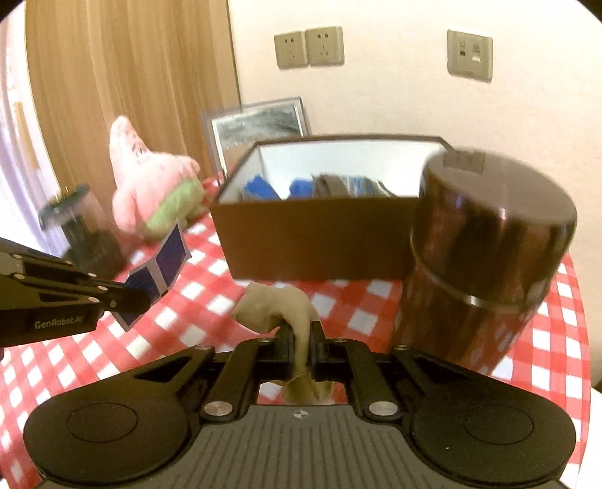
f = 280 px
> For point (178, 63) and point (395, 36), whose distance to the camera is larger?
point (178, 63)
> what depth is the beige sock located at (278, 307) at
I need it in cm.
about 12.7 centimetres
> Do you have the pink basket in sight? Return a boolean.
false
> Find the pink plush star and give the pixel.
(151, 188)
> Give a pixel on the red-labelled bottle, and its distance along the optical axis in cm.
not in view
> Give a pixel on a dark brown cylindrical canister, and its distance along the optical axis in cm.
(482, 256), 11.6 centimetres
> What distance is there between point (474, 282) and the open brown box located at (320, 241) in cm?
about 19.3 centimetres
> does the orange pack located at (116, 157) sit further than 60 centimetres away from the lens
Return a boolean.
not in view
> Point (252, 21) — depth in cm?
about 48.4 centimetres
